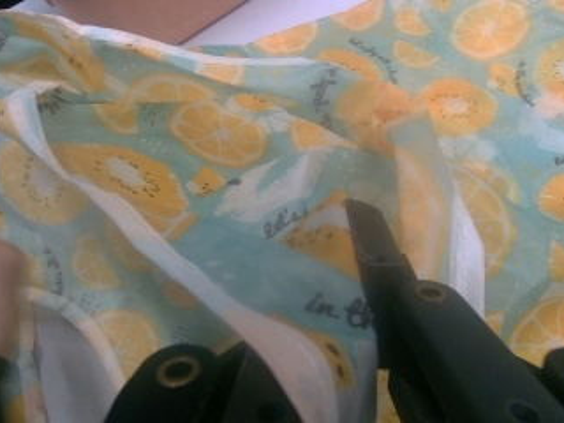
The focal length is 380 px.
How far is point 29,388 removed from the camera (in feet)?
0.682

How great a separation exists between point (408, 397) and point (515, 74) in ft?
0.773

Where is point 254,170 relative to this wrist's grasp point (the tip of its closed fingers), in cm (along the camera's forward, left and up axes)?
(11.5, 3.2, 3.1)

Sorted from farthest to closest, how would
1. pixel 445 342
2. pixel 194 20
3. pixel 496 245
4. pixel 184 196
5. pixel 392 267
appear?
pixel 194 20, pixel 184 196, pixel 496 245, pixel 392 267, pixel 445 342

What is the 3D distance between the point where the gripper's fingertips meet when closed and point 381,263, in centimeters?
3.2

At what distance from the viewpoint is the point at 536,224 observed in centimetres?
18.8

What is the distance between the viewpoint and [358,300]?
0.078 m

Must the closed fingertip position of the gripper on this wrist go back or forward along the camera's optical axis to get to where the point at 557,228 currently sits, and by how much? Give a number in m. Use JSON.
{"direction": "forward", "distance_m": 0.075}

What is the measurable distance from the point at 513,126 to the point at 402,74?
0.076m

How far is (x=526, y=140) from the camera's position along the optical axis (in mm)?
209

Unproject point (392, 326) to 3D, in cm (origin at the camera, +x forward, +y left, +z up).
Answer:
(7.1, -2.1, -2.2)

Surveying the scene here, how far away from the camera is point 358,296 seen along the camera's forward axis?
0.256 ft

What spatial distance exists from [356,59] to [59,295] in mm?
235

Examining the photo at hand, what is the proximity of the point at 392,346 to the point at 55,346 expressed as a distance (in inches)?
8.35

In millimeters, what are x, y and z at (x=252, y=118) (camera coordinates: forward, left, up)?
(228, 17, 55)

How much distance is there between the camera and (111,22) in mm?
282

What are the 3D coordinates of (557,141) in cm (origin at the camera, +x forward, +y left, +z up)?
(20.5, -15.6, 3.9)

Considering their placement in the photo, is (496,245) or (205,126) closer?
(496,245)

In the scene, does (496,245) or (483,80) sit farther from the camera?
(483,80)

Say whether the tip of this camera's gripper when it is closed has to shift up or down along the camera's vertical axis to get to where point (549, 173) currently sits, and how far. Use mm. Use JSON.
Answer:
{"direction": "up", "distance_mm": 27}

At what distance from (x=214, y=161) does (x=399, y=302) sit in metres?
0.178

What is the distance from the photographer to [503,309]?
0.173 metres

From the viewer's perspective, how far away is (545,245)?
0.600 feet

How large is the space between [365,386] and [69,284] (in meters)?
0.205

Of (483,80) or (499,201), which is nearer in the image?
(499,201)

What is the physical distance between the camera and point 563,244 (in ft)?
0.600

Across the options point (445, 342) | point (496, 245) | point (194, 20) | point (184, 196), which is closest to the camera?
point (445, 342)
